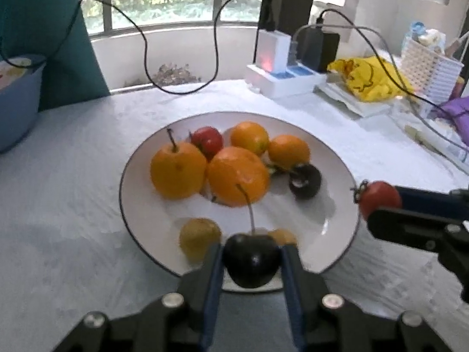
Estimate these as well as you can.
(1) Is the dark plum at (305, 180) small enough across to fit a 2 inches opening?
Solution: Yes
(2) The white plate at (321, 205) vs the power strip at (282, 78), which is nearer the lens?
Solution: The white plate
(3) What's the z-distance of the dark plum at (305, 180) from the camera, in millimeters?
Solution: Around 196 millimeters
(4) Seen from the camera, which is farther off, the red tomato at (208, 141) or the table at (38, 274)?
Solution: The red tomato
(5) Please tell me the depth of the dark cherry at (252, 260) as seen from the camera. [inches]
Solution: Around 4.2 inches
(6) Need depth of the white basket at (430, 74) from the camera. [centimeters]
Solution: Around 34.7 centimeters
